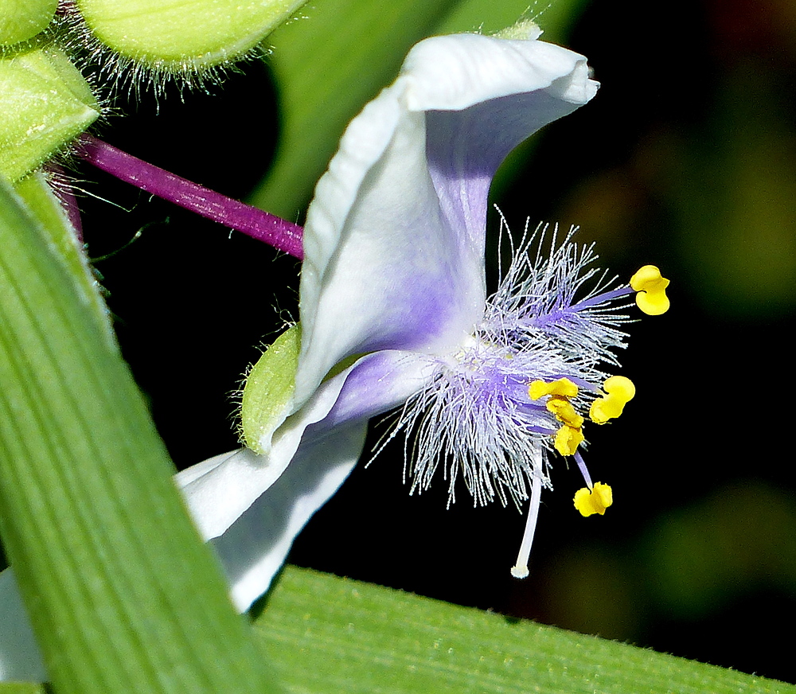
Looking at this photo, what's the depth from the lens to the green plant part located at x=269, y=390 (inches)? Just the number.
3.3
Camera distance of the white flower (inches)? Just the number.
3.3
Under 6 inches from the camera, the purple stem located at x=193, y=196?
yes
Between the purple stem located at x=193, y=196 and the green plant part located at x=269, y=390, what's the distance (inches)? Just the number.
0.5
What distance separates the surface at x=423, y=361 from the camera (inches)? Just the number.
3.8
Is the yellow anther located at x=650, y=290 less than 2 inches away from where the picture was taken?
no
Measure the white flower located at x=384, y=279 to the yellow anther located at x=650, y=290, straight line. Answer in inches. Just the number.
0.8
